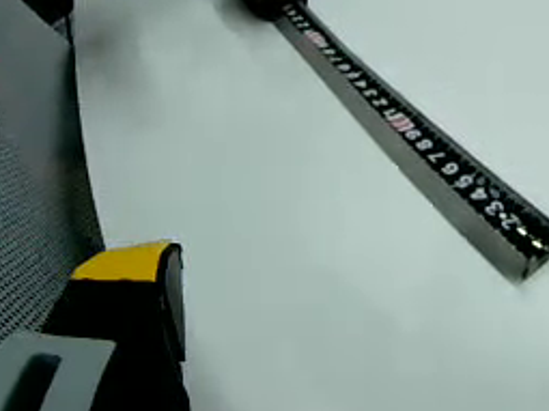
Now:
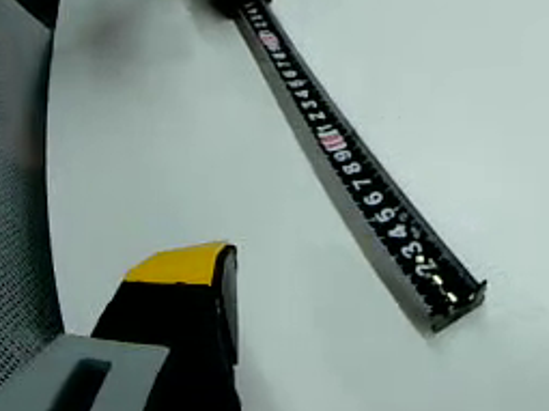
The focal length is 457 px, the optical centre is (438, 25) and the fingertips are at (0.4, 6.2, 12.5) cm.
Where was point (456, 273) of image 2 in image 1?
[538, 223]
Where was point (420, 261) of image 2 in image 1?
[503, 217]
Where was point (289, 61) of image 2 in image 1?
[340, 56]
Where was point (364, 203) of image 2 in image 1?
[443, 172]
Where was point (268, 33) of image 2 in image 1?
[312, 32]
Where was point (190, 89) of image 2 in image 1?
[231, 90]
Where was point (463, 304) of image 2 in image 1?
[546, 251]
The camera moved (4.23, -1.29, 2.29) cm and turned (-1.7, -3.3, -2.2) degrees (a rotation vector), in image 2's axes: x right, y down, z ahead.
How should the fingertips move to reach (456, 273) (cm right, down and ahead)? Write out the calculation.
In image 1: (538, 223)
Lens distortion: large, but it has little effect on this depth
Without the rotation = (538, 223) rotated by (1.7, 3.3, 2.2) degrees = (557, 214)
Parallax in x = 557 - 456 = 101 px
Pixels from centre = 557 - 438 = 119 px
Depth = (focal length * move right - pixels from centre * move ahead) / parallax = (457 * 4.23 - 119 * 2.29) / 101 = (1933.11 - 272.51) / 101 = 1660.6 / 101 = 16.4 cm
Right of the camera: about 0.7 cm
Down from the camera: about 10.0 cm
From the fingertips = (right, down, depth) - fingertips = (0.7, 10.0, 16.4) - (0.4, 6.2, 12.5) = (0.3, 3.8, 3.9) cm
Between the fingers? no
